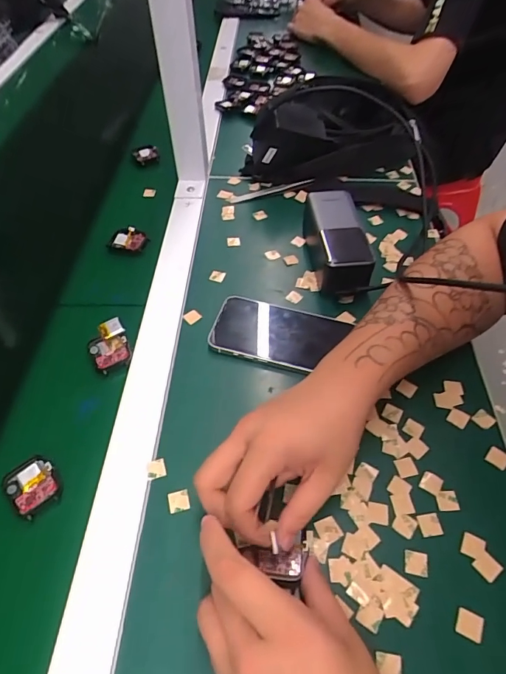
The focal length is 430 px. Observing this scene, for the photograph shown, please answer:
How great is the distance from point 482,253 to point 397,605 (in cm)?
29.7

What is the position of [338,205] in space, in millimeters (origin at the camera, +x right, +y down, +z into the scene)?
(102, -157, 513)

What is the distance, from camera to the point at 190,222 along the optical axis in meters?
0.602

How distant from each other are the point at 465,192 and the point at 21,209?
1.332 m

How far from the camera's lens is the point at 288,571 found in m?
0.299

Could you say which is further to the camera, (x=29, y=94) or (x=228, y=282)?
(x=29, y=94)

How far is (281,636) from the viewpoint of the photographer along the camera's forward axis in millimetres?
220

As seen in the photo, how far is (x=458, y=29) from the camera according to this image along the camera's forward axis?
0.792m

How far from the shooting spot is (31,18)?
1.202 metres

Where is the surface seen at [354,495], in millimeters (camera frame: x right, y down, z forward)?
(81, 126, 342)

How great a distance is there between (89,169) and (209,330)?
1.112m

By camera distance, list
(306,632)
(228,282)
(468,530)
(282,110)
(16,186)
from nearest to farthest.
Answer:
(306,632)
(468,530)
(228,282)
(282,110)
(16,186)

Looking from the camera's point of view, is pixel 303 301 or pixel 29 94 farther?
pixel 29 94

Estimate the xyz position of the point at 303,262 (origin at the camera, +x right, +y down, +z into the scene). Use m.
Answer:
(0.061, -0.089, 0.517)

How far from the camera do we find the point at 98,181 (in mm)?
1360

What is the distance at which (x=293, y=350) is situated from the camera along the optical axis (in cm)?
42.4

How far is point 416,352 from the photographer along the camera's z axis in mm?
355

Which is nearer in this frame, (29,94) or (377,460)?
(377,460)

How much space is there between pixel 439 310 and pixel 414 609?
0.227 metres

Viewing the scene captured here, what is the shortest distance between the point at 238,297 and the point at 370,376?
0.188m

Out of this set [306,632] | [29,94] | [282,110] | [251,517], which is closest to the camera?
[306,632]

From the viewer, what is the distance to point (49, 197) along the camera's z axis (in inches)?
52.90

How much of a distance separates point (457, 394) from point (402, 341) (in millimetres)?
102
